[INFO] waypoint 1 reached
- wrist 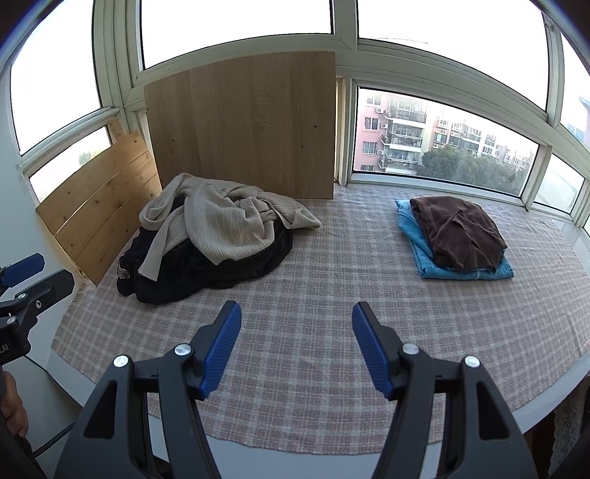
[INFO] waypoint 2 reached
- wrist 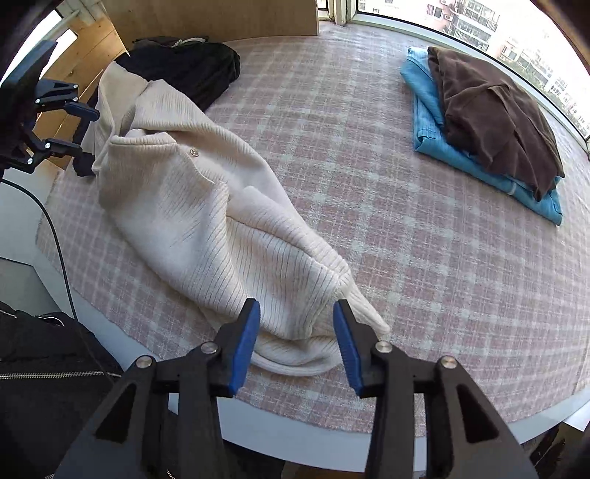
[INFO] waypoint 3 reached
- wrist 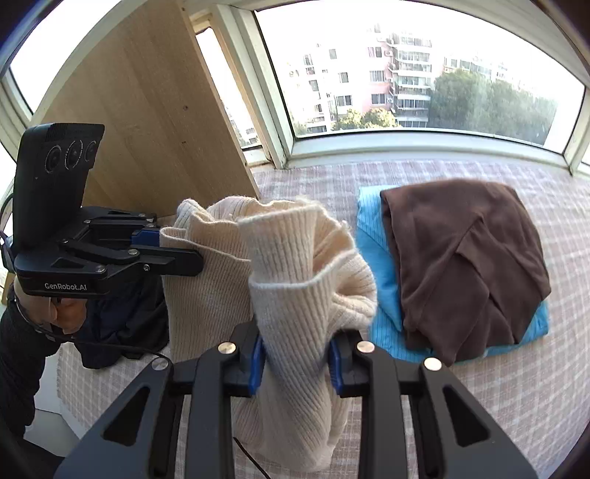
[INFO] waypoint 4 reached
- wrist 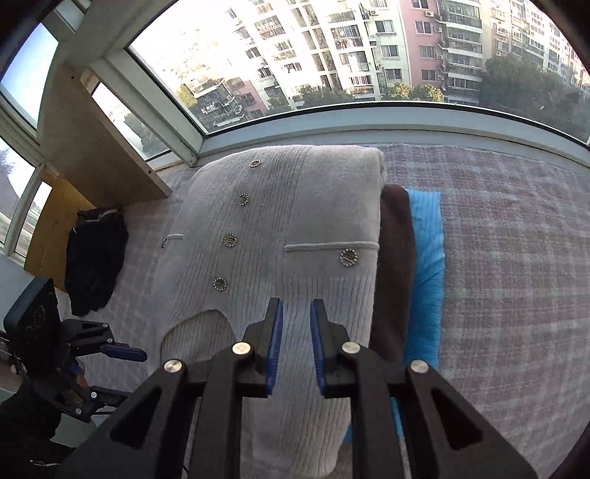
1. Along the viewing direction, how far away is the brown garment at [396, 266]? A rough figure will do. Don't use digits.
one hundred fifty-seven millimetres
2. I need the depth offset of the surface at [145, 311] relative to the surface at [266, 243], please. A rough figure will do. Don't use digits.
one hundred sixty-three millimetres
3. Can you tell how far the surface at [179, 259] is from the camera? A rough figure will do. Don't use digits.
one hundred ninety millimetres
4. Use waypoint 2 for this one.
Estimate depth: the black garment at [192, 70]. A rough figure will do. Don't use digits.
two hundred sixty-seven millimetres
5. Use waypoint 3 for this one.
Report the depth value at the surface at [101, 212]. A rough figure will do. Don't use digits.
one hundred seventeen millimetres
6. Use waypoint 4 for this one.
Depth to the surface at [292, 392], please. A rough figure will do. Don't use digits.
one hundred twenty-two millimetres
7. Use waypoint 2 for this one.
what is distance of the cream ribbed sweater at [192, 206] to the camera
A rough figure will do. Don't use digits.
one hundred ninety millimetres
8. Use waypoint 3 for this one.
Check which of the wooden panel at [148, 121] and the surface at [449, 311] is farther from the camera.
the wooden panel at [148, 121]
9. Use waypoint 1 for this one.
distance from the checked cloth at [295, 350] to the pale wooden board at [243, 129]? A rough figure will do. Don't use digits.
five hundred nineteen millimetres
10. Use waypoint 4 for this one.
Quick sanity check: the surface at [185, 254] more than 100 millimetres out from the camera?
yes
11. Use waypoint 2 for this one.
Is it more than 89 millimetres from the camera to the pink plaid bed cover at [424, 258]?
yes
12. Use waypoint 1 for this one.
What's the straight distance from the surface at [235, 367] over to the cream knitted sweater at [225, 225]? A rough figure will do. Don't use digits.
two hundred fifty-seven millimetres
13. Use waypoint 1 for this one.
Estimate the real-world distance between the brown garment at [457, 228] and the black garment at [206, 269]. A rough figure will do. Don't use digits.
five hundred thirty-six millimetres
